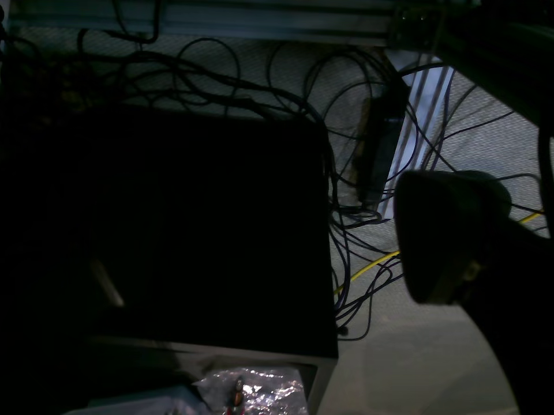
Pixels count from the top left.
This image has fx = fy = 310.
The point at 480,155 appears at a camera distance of 66.5 centimetres.
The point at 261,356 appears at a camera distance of 28.1 centimetres.
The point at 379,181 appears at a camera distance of 64.9 centimetres.
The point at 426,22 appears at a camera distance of 46.4 centimetres.
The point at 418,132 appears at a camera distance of 60.1 centimetres.
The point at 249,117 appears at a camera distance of 64.1 centimetres.
